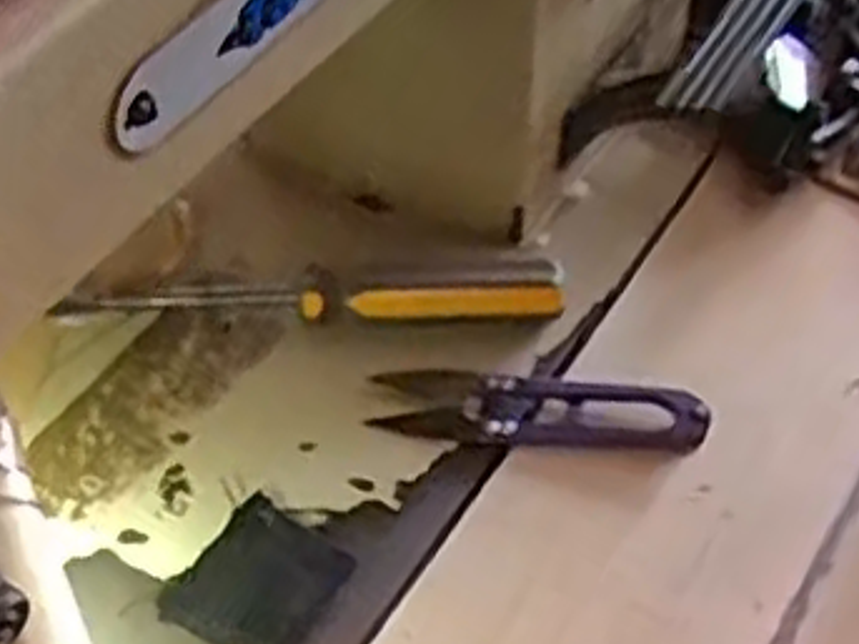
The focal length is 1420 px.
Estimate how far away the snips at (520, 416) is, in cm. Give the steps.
Opposite edges: (371, 418), (706, 436)
Actual size parallel to the image plane ≈ 10.3 cm
Apparent size = √((706 − 371)² + (436 − 418)²) = 335 px
Depth = focal length × actual size / apparent size = 1420 × 10.3 / 335 = 43.7 cm
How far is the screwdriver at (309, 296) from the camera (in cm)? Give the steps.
Opposite edges: (58, 302), (563, 286)
Actual size parallel to the image plane ≈ 16.3 cm
Apparent size = √((563 − 58)² + (302 − 286)²) = 505 px
Depth = focal length × actual size / apparent size = 1420 × 16.3 / 505 = 45.8 cm
